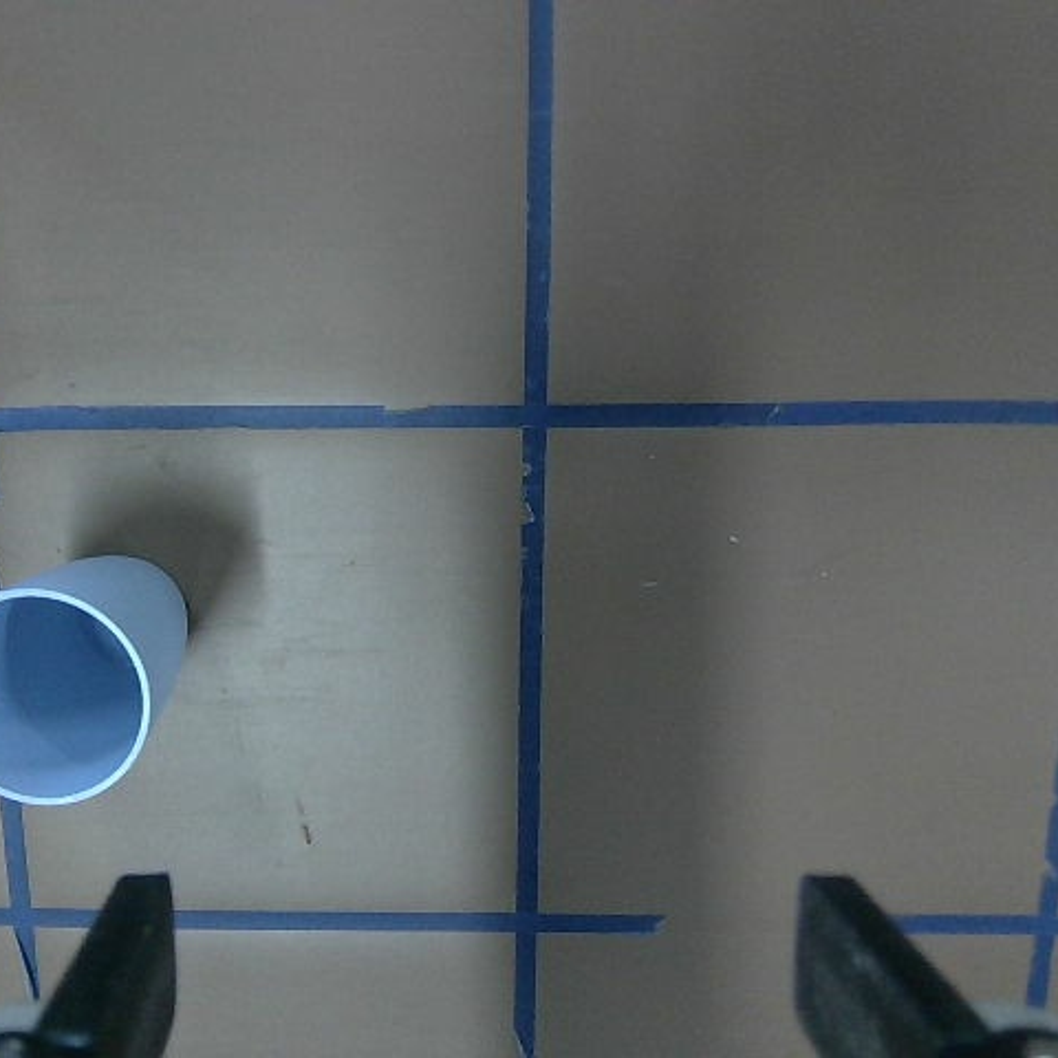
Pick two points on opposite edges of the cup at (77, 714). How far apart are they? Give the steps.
Actual span: about 7.9 cm
Edges: (27, 580), (106, 788)
Span in the image = sqrt((106 - 27)^2 + (788 - 580)^2) = 222 px
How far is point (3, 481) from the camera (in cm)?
44.7
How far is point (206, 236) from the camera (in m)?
0.423
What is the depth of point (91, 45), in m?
0.409
